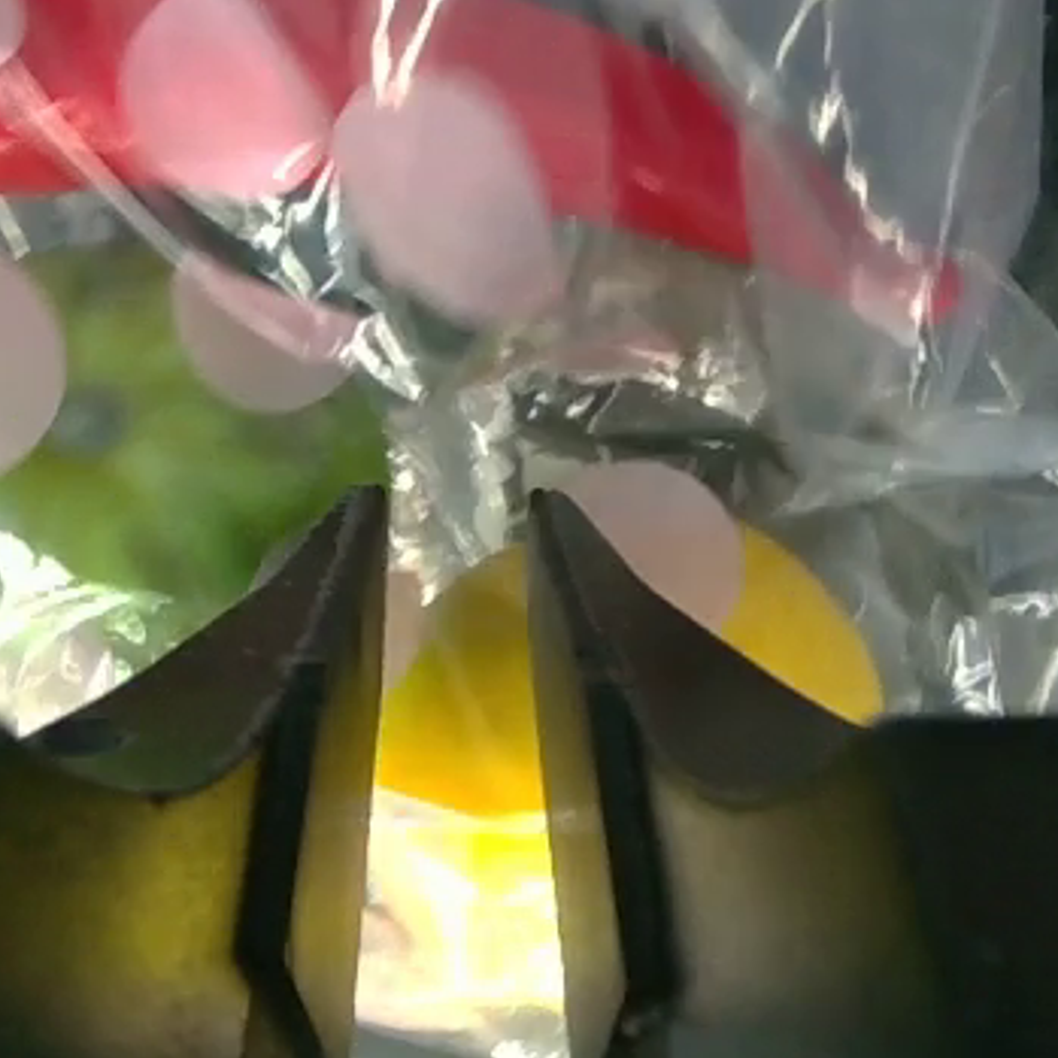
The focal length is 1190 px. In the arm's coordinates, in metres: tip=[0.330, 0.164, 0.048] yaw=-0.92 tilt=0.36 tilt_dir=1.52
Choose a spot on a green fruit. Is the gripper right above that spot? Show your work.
Green fruit: pixel (156, 498)
Where the gripper would land: (479, 453)
Gap right in the image ≈ -0.039 m
Gap up in the image ≈ -0.004 m
Image right, in the arm's axes = (cos(yaw), sin(yaw)) = (cos(-0.92), sin(-0.92)) = (0.606, -0.796)
Image up, in the arm's axes = (-sin(yaw), cos(yaw)) = (0.796, 0.606)
Move = gap right × image right + gap up × image up = -0.039 × (0.606, -0.796) + (-0.004) × (0.796, 0.606) = (-0.027, 0.029) m
Target = tip + move = (0.330, 0.164) + (-0.027, 0.029) = (0.303, 0.193) m
Distance to move = √((-0.027)² + 0.029²) = 0.040 m
Lined up (within 0.02 m)? 0.040 ≥ 0.02, so no
